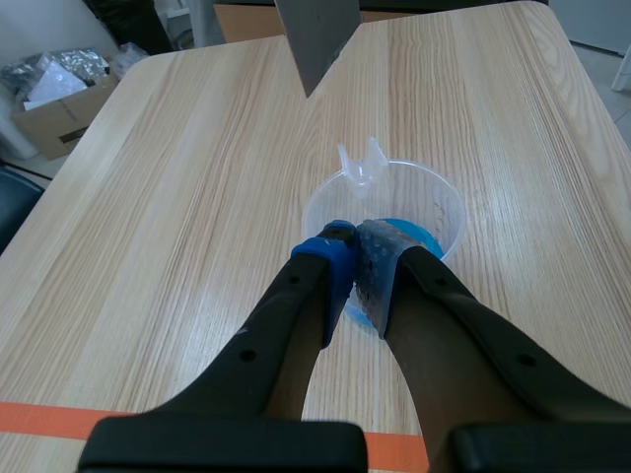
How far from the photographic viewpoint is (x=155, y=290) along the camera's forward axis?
0.331m

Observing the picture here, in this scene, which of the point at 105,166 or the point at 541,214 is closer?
the point at 541,214

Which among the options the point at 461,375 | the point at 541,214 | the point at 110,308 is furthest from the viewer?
the point at 110,308

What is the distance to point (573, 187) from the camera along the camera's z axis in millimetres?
312

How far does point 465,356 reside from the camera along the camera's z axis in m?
0.074

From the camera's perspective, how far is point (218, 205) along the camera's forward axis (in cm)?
37.9

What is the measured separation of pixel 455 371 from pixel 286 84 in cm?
47.2

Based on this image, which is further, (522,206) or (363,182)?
(522,206)

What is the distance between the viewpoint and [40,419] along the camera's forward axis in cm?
27.9

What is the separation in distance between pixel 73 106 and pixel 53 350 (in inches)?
69.31

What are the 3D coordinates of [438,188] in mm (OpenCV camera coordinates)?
(73, -33, 236)

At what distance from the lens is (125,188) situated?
422 millimetres

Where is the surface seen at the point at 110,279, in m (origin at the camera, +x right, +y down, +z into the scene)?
(-0.188, 0.032, 0.348)

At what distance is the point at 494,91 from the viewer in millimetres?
402

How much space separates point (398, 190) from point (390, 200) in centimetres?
1.1

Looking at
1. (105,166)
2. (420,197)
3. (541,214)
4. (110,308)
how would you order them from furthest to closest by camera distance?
1. (105,166)
2. (110,308)
3. (541,214)
4. (420,197)

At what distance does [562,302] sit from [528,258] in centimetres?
3.8

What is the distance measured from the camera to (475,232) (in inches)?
12.03

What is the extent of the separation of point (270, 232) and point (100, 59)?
193.0 centimetres

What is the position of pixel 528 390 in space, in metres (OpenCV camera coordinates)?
(0.032, 0.023, 0.059)

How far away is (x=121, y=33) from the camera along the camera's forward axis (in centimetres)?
187.0

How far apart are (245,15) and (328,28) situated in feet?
2.761

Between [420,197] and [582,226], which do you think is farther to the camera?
[582,226]
